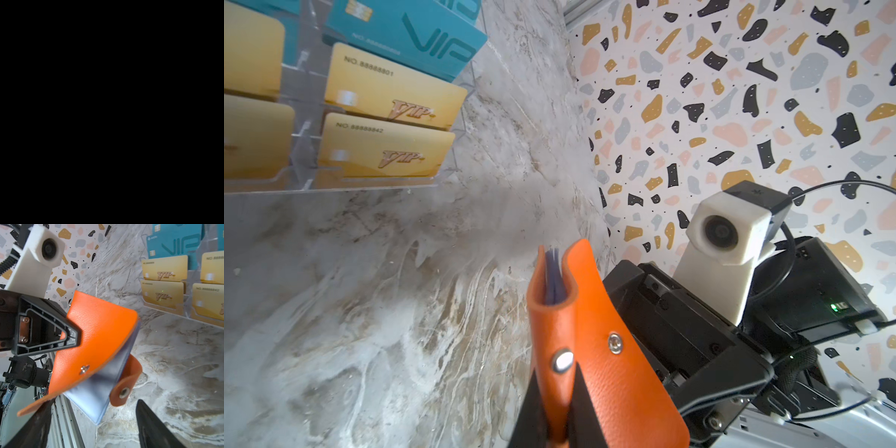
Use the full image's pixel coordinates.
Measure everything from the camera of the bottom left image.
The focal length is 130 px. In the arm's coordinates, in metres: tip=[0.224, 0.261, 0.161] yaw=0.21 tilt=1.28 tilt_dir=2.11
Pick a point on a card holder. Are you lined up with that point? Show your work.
Card holder: at (97, 332)
Going straight down, the gripper lands at: (102, 408)
Gap right in the image ≈ 0.020 m (measured parallel to the ground, though from here the point appears left of the landing spot)
Gap up in the image ≈ 0.049 m
Image right, in the arm's axes = (cos(yaw), sin(yaw)) = (cos(0.21), sin(0.21)) = (0.978, 0.208)
Image up, in the arm's axes = (-sin(yaw), cos(yaw)) = (-0.208, 0.978)
Move = gap right · image right + gap up · image up = 0.020 · (0.978, 0.208) + 0.049 · (-0.208, 0.978) = (0.009, 0.052) m
New position = tip + move = (0.224, 0.261) + (0.009, 0.052) = (0.233, 0.313) m
Length of the move = √(0.009² + 0.052²) = 0.053 m
Lined up (within 0.02 m)? 0.053 ≥ 0.02, so no
